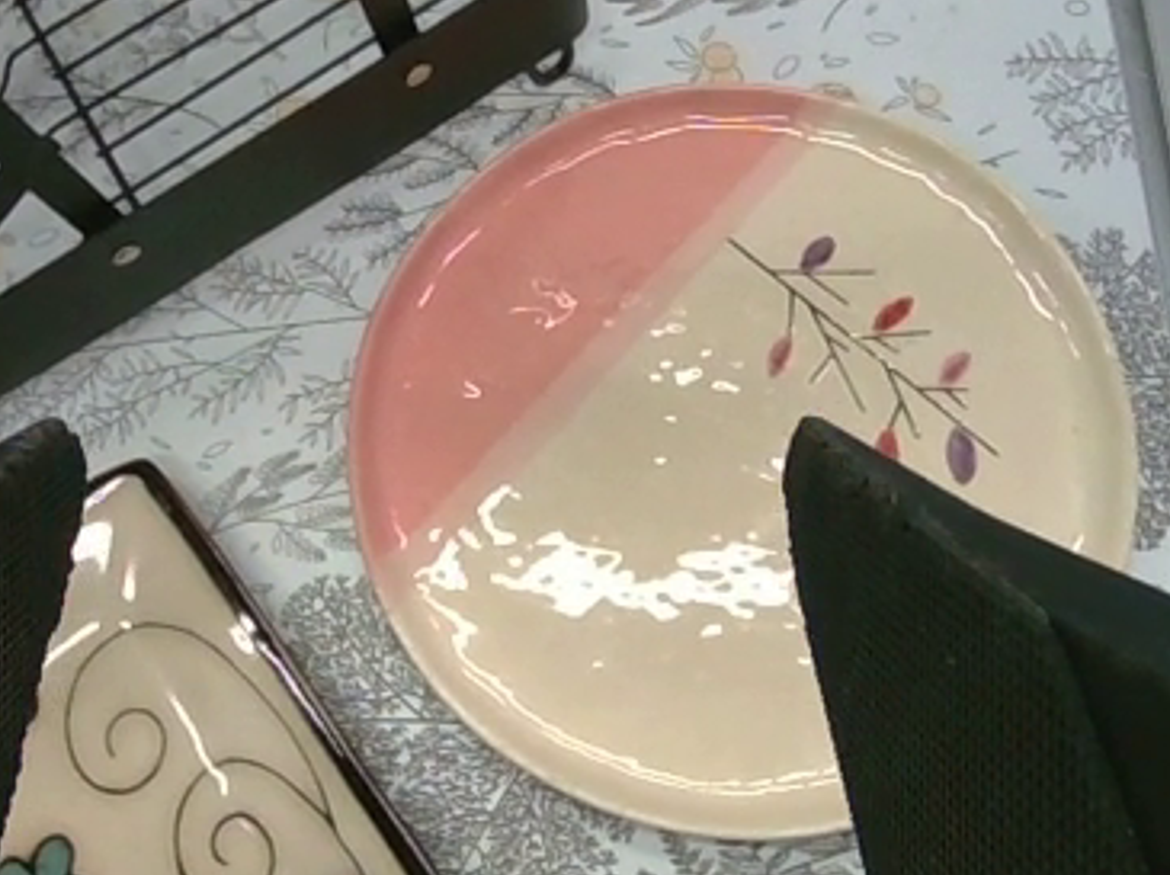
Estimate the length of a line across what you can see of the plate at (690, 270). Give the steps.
Physical size ≈ 21.0 cm
Edges: (447, 700), (995, 184)
Apparent size = √((995 − 447)² + (700 − 184)²) = 753 px
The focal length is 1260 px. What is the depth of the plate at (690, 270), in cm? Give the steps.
Depth = focal length × physical size ÷ apparent size = 1260 × 21.0 ÷ 753 = 35.1 cm
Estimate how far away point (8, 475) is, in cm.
12.5
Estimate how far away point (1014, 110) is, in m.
0.38
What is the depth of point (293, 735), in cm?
33.1
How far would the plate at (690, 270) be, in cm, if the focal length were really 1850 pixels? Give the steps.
Depth = focal length × physical size ÷ apparent size = 1850 × 21.0 ÷ 753 = 51.6 cm
